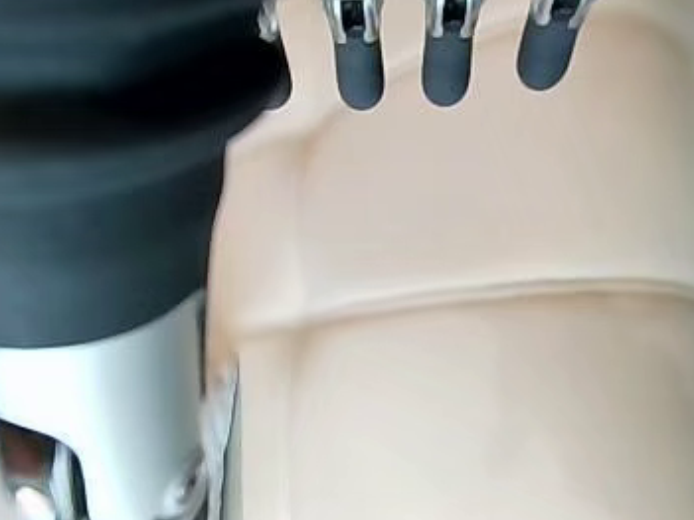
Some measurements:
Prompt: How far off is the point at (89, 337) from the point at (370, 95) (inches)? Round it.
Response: Approx. 6 in

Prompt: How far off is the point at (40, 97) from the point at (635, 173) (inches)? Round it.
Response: Approx. 16 in

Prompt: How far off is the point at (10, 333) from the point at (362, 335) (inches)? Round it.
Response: Approx. 15 in

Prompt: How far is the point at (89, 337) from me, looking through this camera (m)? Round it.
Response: Approx. 0.07 m

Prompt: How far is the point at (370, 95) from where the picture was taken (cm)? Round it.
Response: Approx. 19 cm

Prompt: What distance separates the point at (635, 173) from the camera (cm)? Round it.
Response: Approx. 39 cm

